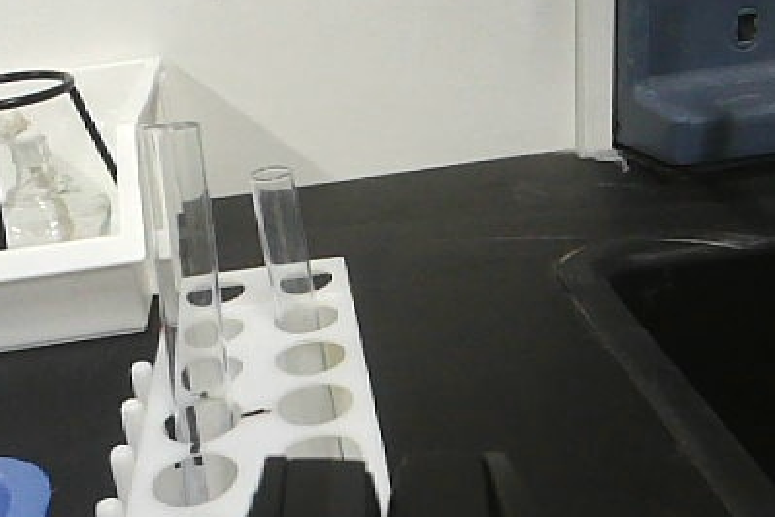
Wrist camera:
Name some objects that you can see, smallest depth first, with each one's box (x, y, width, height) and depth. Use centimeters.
clear glass test tube: [142, 122, 93, 346], 27.2 cm
clear glass test tube: [251, 165, 75, 167], 33.0 cm

